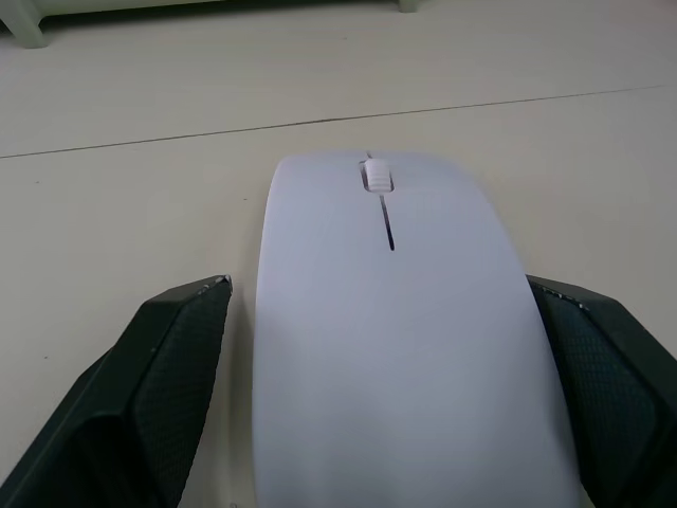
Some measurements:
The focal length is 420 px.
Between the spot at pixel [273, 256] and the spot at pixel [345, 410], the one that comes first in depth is the spot at pixel [345, 410].
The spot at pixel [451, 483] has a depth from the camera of 6.6 centimetres.
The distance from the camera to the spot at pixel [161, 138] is 15.4 centimetres.
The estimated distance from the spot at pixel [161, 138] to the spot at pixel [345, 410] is 12.7 centimetres.
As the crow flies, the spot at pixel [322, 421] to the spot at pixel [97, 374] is 3.5 centimetres.
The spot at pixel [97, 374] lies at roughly 6.0 centimetres from the camera.
